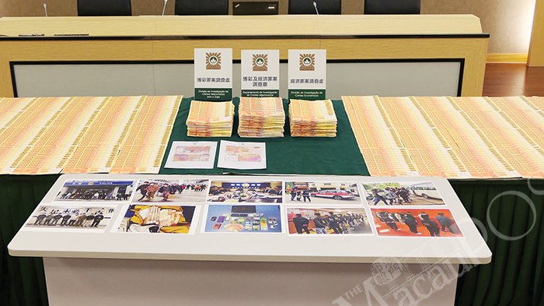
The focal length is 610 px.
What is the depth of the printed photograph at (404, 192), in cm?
237.4
